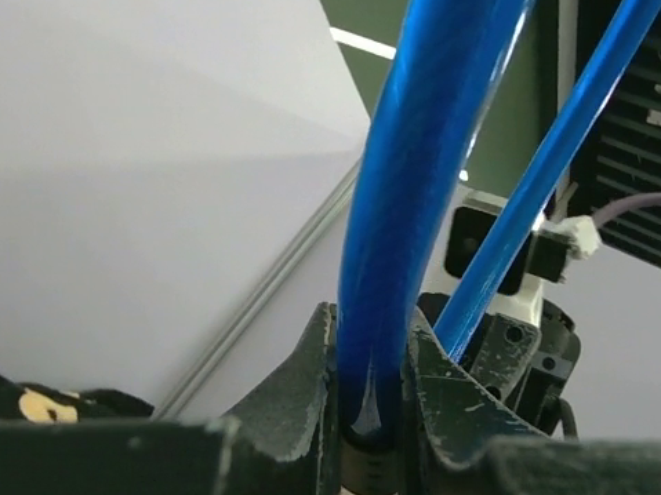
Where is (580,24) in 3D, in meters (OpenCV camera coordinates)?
(0.903, -0.809, 2.076)

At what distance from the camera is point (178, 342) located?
3.550ft

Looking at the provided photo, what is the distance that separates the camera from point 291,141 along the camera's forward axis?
107.2 centimetres

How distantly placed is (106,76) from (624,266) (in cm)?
84.6

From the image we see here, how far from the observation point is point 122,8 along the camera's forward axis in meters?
0.737

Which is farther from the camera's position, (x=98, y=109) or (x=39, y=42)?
(x=98, y=109)

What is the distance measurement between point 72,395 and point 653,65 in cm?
212.0

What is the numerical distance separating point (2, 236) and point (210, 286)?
0.385 m

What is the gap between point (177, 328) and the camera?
1063 millimetres

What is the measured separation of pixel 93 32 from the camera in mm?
724

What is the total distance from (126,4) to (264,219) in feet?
1.521

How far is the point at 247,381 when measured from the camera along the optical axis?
1111mm

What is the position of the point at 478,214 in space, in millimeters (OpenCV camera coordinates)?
(76, -17, 303)

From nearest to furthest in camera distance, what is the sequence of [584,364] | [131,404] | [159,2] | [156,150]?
[159,2], [156,150], [584,364], [131,404]

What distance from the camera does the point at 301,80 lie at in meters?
1.020

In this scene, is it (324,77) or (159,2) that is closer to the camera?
(159,2)

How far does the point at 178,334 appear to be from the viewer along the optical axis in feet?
3.518

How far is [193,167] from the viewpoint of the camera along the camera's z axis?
932mm

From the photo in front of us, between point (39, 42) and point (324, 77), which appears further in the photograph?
point (324, 77)

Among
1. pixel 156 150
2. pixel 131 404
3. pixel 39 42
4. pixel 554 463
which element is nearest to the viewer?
pixel 554 463

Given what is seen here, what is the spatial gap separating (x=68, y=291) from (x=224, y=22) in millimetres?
439

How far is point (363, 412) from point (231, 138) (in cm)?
89.3

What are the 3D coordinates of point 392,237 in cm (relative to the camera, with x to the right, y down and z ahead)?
(0.9, -0.1, 8.5)
